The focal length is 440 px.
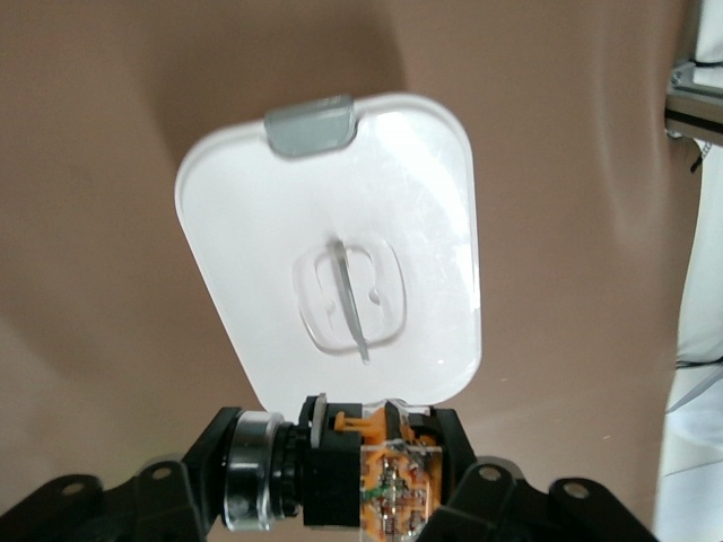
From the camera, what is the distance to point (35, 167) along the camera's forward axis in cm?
44.6

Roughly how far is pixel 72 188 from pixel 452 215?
0.397 metres

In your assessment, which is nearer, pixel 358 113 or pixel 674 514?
pixel 358 113

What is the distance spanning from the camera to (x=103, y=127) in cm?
43.6

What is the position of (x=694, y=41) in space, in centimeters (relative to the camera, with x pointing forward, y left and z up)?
(47.0, -35.5, 25.3)

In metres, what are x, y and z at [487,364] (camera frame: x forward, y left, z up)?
(0.674, -0.189, -0.136)

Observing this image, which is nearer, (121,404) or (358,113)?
(358,113)

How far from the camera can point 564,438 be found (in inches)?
31.56

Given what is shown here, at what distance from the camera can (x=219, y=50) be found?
415mm

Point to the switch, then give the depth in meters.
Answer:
(379, 473), 0.124 meters

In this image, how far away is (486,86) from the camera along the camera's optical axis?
464mm

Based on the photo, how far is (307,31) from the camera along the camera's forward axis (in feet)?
1.369

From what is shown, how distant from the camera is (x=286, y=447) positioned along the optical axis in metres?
0.129

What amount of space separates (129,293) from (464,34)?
47.9 centimetres

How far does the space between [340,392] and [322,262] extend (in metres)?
0.156

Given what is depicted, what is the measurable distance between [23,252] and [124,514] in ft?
1.685

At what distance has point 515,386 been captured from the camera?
0.709 meters

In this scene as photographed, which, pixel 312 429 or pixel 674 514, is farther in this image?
pixel 674 514
